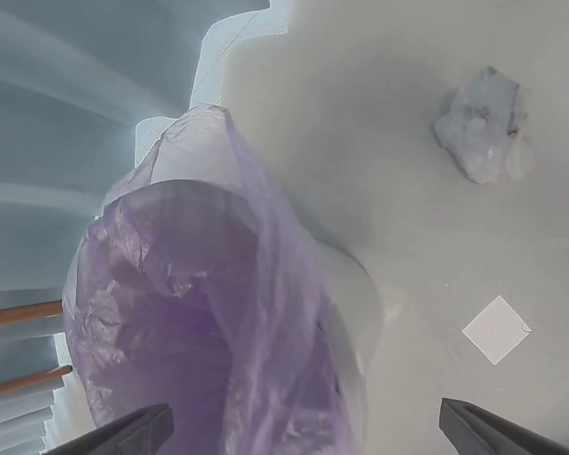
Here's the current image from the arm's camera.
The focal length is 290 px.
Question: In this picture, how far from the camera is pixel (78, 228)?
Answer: Its depth is about 517 mm.

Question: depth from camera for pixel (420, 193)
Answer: I'd estimate 320 mm.

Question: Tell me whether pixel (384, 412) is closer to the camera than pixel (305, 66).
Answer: Yes.

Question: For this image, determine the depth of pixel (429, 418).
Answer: Roughly 280 mm.

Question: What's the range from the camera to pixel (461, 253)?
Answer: 292 mm, roughly.

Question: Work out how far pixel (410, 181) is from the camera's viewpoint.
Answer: I'd say 327 mm.

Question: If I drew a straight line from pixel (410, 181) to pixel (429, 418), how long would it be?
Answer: Around 292 mm, point to point.

